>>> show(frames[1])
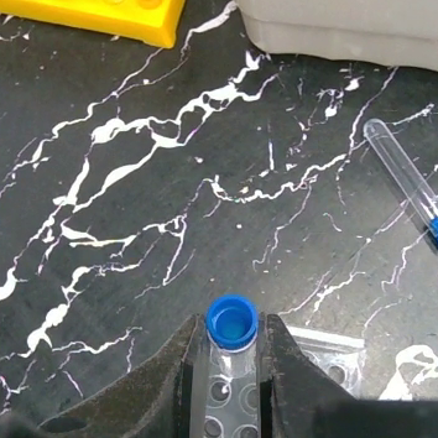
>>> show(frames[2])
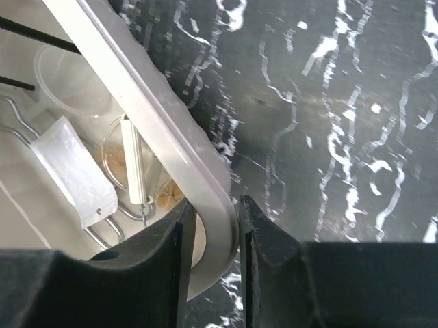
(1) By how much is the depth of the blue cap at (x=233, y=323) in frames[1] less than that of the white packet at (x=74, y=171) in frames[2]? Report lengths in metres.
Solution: 0.139 m
